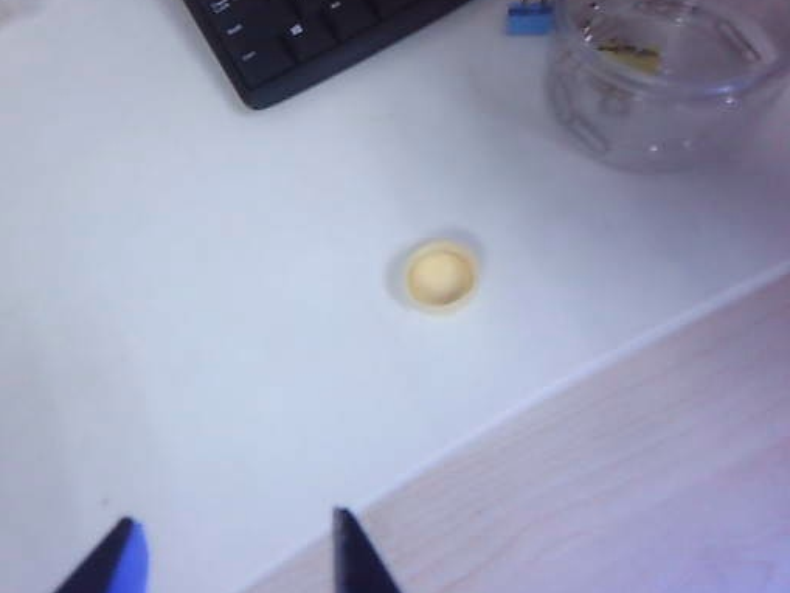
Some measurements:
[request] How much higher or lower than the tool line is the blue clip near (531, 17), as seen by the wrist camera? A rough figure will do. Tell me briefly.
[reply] That's 10 mm up, gripper frame.
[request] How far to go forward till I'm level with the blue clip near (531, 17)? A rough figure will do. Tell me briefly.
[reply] It's 307 mm.
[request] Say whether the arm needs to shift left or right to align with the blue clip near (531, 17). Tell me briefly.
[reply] Should be right.
